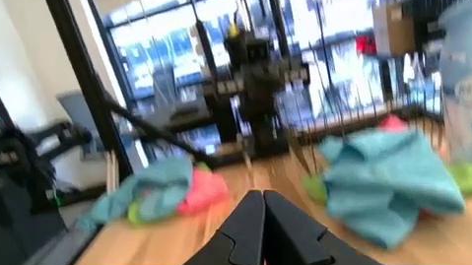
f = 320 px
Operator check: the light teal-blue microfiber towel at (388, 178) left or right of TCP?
right
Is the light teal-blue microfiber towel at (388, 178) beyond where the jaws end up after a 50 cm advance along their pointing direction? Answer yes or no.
no
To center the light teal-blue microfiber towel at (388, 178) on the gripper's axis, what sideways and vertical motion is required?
right 17.4 cm / down 11.4 cm
